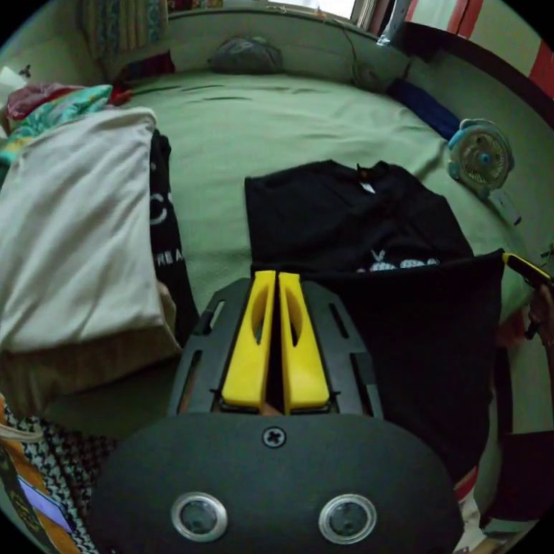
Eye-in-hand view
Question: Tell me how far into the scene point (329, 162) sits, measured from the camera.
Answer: 48.6 centimetres

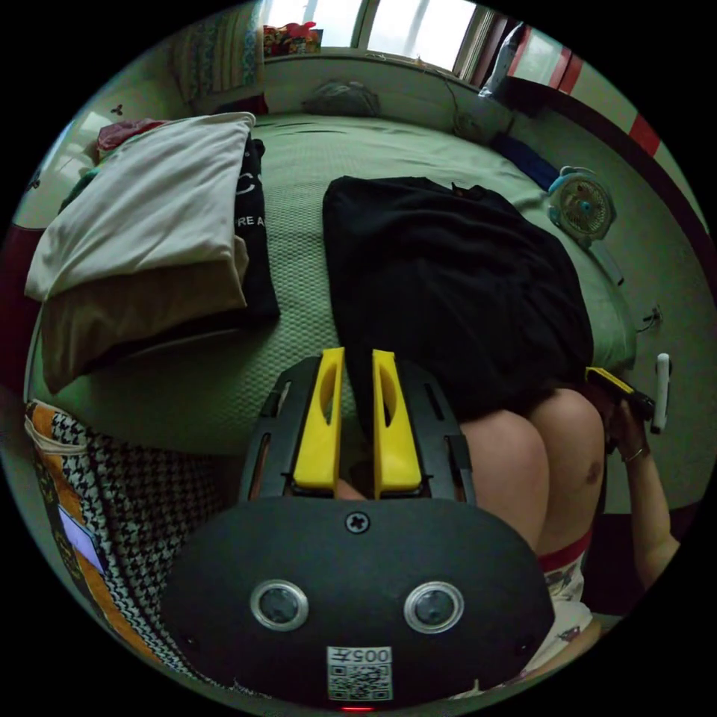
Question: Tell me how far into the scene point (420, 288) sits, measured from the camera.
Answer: 30.4 centimetres

